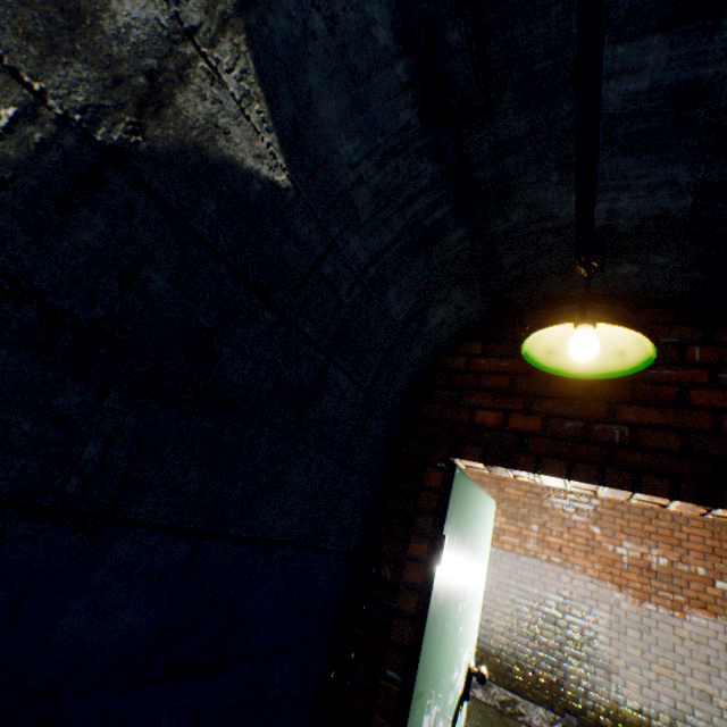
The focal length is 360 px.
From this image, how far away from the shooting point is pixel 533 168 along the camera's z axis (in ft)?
4.36

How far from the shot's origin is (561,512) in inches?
214

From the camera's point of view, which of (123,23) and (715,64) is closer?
(123,23)

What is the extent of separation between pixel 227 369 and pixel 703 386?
1.79 metres

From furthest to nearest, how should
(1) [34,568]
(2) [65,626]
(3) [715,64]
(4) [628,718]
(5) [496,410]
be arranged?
(4) [628,718]
(5) [496,410]
(3) [715,64]
(2) [65,626]
(1) [34,568]

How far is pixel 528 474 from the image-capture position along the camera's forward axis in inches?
62.5

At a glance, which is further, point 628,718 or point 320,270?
point 628,718

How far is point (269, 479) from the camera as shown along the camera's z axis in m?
1.20

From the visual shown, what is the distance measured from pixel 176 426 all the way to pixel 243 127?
0.78 metres

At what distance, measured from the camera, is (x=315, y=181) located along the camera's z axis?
3.71ft

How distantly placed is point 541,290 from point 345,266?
1.13m

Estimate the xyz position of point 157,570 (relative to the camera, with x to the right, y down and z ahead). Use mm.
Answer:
(-508, 510, 895)

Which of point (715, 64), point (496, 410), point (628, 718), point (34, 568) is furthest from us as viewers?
point (628, 718)

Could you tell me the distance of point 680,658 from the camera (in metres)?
4.30

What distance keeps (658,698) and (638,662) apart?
328 mm

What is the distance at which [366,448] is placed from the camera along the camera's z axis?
1716 mm

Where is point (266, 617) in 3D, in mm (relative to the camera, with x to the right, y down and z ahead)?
(-326, 851, 1219)

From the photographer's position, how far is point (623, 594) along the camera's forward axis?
4773 millimetres

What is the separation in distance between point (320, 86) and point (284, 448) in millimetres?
1092

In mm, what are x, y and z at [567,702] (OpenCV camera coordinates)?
(2559, 4256, 4562)

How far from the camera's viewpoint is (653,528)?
16.0ft

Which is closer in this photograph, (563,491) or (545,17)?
(545,17)

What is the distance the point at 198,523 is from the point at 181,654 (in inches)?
13.4
